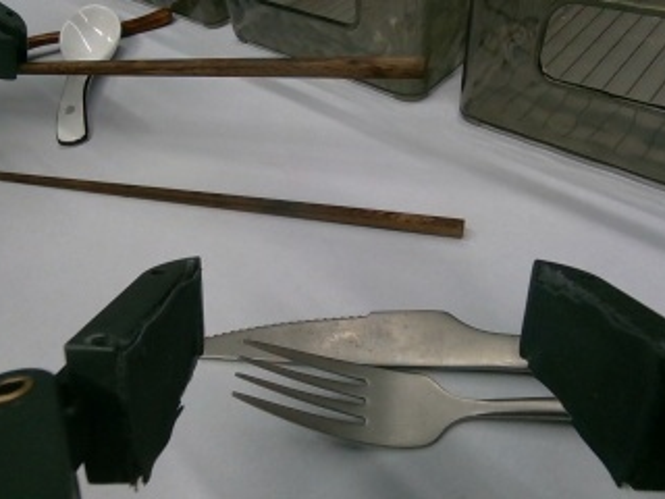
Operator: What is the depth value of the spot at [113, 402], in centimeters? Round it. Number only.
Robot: 6
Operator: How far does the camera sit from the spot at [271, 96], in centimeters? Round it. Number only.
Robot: 25
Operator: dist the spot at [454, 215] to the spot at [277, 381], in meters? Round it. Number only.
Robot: 0.09
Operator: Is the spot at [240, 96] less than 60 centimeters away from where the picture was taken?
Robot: yes
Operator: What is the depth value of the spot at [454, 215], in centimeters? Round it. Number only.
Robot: 18
